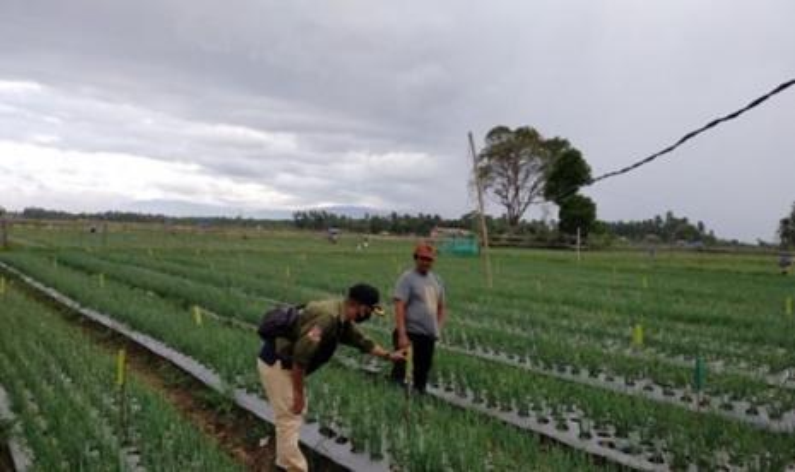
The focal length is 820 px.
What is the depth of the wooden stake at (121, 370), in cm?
599.2
